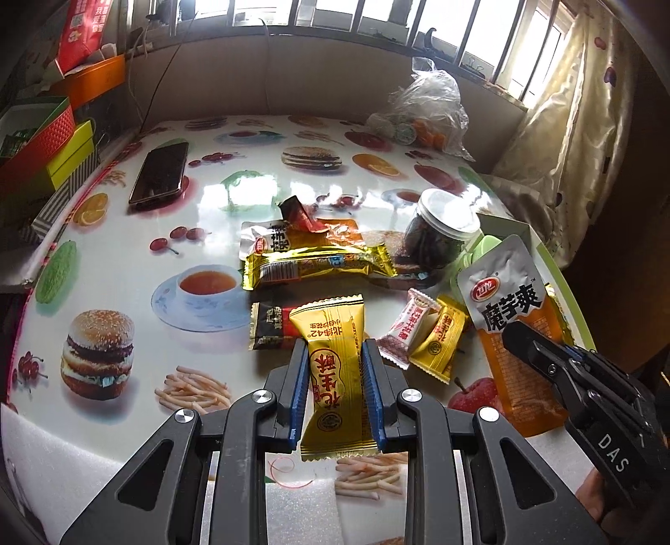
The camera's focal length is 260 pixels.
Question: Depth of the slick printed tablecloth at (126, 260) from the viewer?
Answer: 20.1 cm.

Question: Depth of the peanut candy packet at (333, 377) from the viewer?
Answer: 10.8 cm.

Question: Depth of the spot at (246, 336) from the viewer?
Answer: 18.7 cm.

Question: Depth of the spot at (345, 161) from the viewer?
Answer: 37.5 cm.

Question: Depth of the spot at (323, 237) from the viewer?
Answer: 25.3 cm.

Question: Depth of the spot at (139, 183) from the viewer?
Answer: 26.0 cm.

